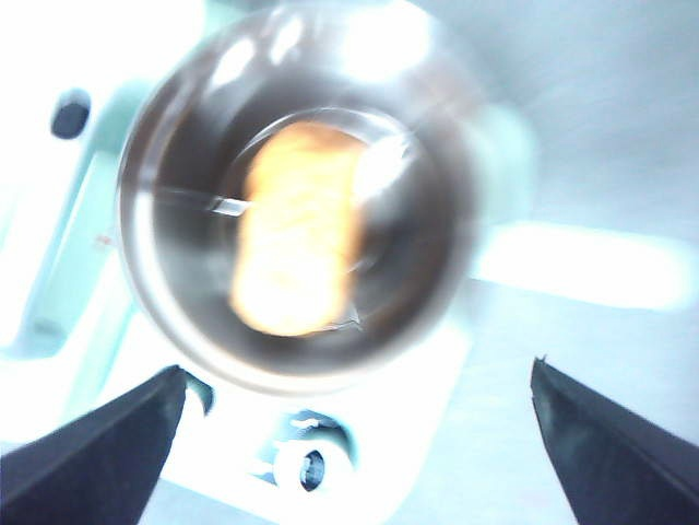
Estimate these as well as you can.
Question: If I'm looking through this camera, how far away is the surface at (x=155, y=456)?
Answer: roughly 10.8 centimetres

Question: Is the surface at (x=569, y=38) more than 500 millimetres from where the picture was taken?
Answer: no

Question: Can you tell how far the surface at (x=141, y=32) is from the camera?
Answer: roughly 22.9 centimetres

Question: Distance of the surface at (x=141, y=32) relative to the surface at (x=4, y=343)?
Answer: roughly 15.7 centimetres

